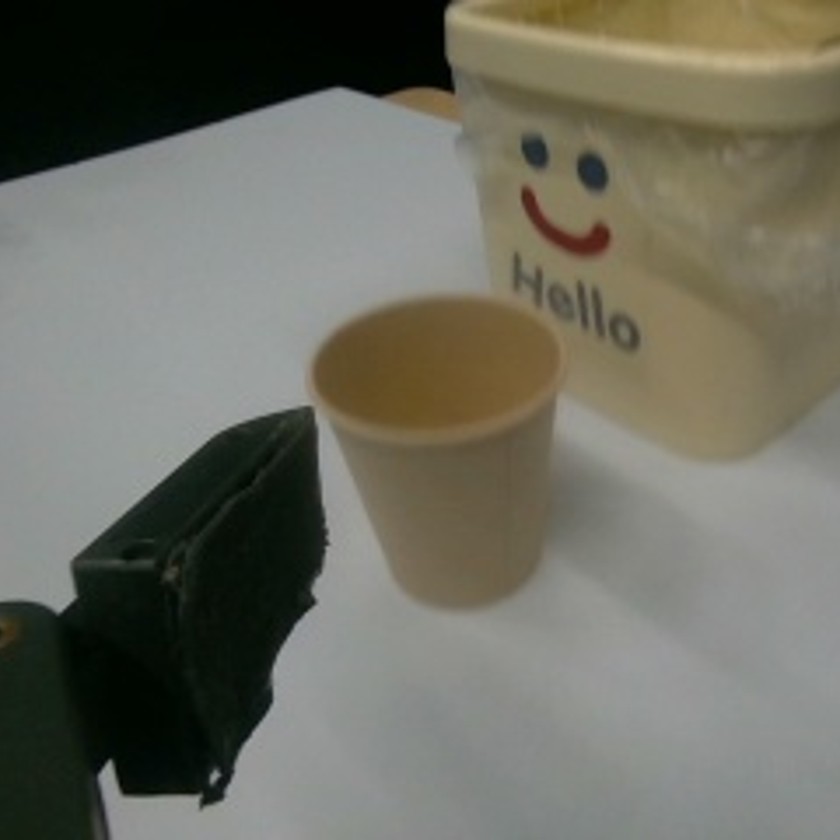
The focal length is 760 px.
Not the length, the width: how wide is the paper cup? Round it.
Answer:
about 6 cm
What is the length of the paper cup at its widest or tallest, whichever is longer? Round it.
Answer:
about 10 cm
